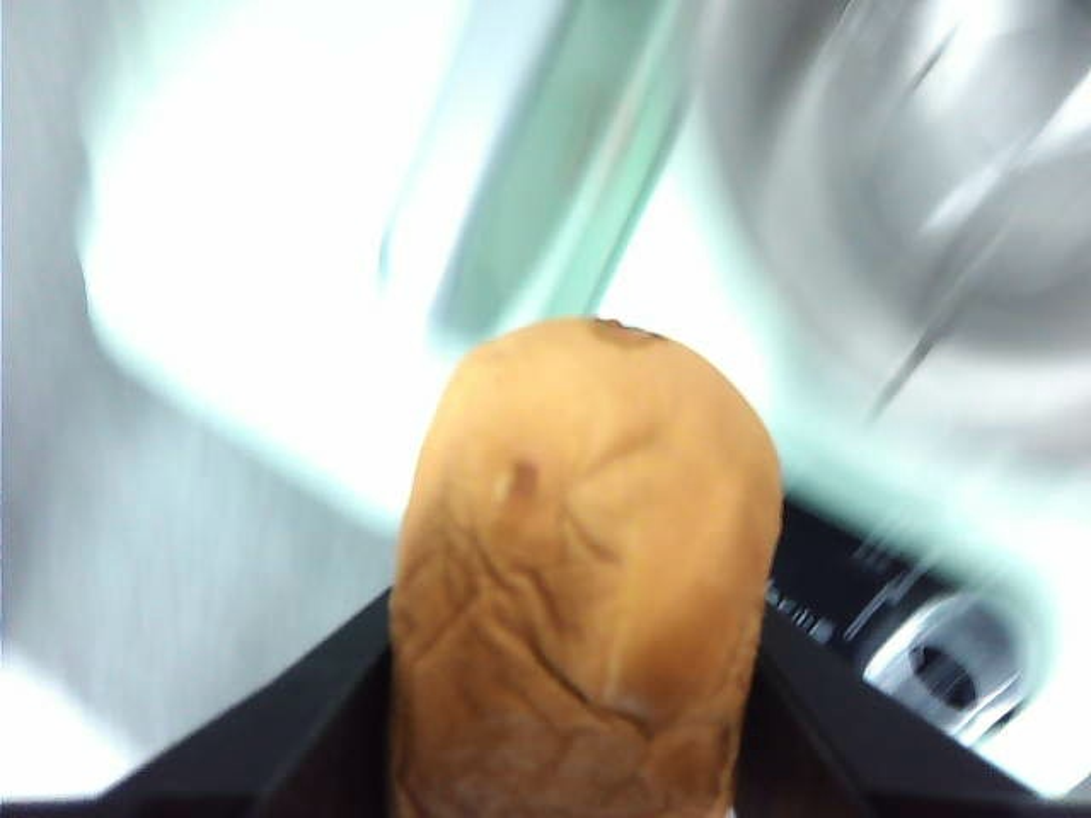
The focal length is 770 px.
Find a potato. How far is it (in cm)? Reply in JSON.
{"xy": [588, 571], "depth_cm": 7.9}
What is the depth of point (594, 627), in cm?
7.9
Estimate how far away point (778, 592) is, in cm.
22.3
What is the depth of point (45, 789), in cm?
39.4
